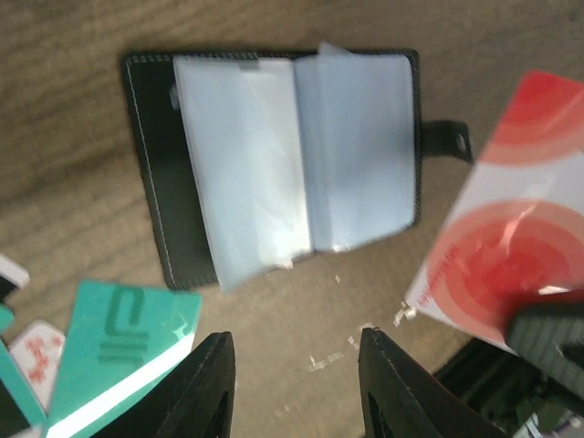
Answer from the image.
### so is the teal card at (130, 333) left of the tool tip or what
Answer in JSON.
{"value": true}

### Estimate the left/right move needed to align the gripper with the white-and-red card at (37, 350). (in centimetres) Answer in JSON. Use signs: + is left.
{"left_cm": 10.8}

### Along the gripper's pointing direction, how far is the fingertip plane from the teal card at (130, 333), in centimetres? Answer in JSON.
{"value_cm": 5.5}

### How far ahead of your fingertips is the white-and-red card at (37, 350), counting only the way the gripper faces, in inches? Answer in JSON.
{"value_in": 1.6}

